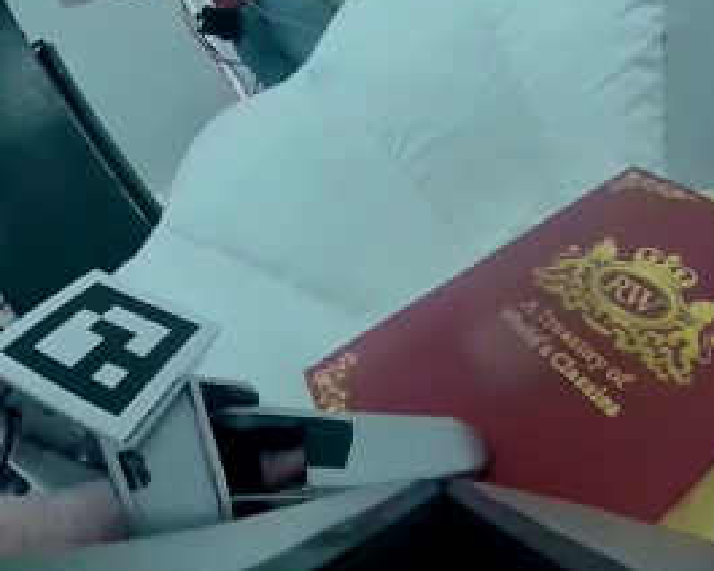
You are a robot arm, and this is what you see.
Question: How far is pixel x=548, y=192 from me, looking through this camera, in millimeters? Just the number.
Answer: 397

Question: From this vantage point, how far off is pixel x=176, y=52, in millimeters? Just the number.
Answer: 1814

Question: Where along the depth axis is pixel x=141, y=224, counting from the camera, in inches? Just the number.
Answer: 48.0

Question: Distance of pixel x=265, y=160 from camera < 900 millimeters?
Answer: yep

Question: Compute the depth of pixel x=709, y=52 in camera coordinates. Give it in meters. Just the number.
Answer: 0.275

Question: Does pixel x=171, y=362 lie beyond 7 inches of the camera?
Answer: nope

